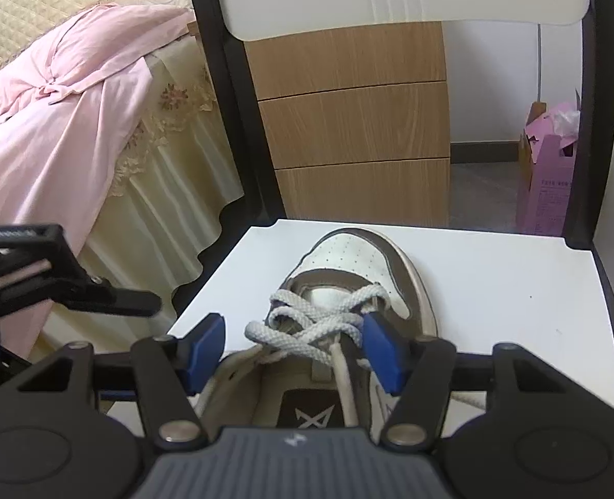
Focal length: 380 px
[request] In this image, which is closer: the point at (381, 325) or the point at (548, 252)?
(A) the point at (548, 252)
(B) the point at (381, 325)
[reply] B
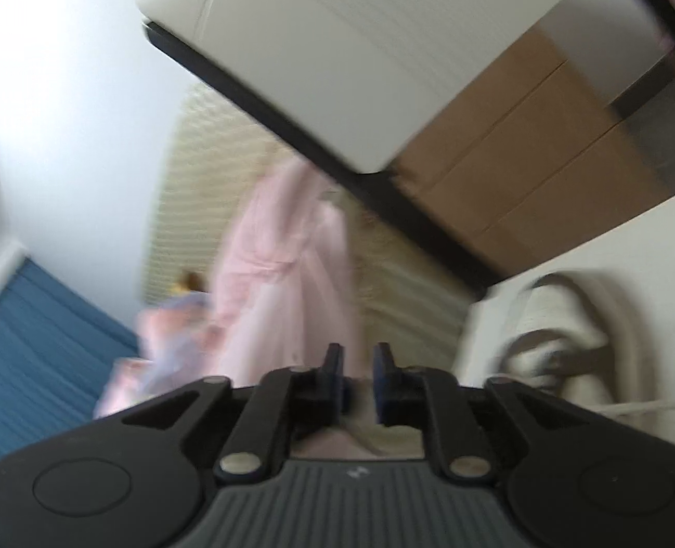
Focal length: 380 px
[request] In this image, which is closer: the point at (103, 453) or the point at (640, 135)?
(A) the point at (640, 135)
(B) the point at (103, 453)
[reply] B
